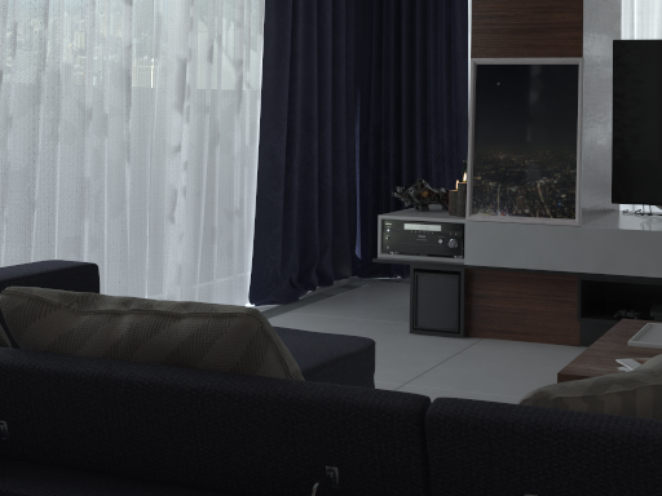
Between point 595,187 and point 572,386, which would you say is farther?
point 595,187

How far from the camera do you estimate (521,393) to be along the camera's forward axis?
13.3 feet

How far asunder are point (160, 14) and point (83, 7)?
1.72 feet

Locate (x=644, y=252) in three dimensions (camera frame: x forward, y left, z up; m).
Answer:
(4.58, -1.26, -0.02)

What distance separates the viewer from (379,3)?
258 inches

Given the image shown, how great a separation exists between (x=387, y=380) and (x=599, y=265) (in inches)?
41.9

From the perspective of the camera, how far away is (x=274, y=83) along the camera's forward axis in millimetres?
5727

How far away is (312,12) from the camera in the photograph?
5.96 meters

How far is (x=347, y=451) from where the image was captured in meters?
1.57

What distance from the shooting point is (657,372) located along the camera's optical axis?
1601 mm

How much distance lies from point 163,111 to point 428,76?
2.06 meters

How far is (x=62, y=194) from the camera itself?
14.5 feet

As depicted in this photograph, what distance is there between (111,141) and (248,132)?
104cm

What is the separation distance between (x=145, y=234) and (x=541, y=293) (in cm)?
167

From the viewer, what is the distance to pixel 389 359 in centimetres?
458

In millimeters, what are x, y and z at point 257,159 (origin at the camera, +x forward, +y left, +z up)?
(5652, 358, 435)

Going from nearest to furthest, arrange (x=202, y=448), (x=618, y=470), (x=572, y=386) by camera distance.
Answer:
(x=618, y=470), (x=572, y=386), (x=202, y=448)

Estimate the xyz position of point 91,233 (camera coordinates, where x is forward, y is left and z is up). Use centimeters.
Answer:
(458, 93, 7)

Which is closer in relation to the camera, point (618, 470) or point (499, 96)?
point (618, 470)

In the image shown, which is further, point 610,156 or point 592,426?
point 610,156

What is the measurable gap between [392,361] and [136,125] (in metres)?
1.41

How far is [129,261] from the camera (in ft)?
15.8

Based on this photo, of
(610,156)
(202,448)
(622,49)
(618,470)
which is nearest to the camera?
(618,470)
